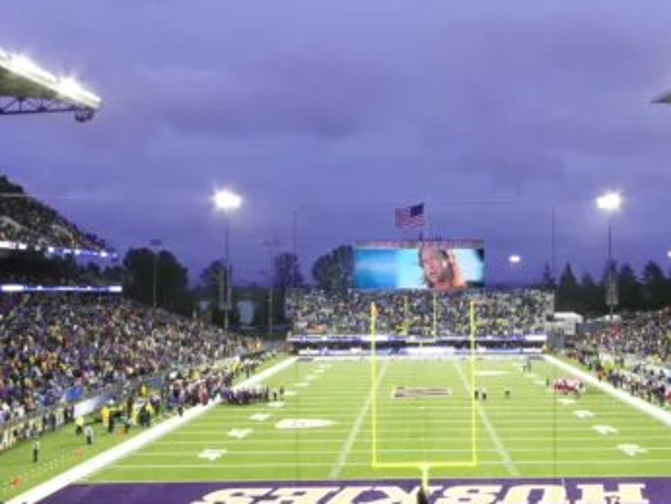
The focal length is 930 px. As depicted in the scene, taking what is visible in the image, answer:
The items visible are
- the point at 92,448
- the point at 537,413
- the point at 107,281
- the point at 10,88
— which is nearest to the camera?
the point at 92,448

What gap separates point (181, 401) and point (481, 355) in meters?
34.0

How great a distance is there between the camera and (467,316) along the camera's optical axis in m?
75.8

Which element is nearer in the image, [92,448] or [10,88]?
[92,448]

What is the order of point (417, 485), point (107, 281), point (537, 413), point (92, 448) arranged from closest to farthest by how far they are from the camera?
1. point (417, 485)
2. point (92, 448)
3. point (537, 413)
4. point (107, 281)

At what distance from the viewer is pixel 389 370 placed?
2176 inches

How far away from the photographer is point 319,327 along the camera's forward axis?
250 feet

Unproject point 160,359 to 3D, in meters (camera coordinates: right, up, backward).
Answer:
(-8.82, -5.44, -48.59)

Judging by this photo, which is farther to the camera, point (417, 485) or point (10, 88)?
point (10, 88)

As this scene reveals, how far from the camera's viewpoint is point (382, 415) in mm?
35812

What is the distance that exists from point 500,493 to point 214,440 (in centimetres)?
1161

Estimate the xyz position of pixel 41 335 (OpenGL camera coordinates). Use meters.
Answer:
(-12.58, -3.59, -41.56)

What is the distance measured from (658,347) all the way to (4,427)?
37606 mm

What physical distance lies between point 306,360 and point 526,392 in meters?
23.0

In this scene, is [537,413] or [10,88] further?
[10,88]

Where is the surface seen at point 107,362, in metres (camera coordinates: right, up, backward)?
(-10.01, -4.90, -42.53)

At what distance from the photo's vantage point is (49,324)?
1739 inches

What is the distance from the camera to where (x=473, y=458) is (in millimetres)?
26425

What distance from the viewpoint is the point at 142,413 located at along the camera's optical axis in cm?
3478

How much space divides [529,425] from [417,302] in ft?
150

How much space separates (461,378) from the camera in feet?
164

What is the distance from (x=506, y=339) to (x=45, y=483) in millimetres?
53327

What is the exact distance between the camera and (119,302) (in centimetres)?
5755
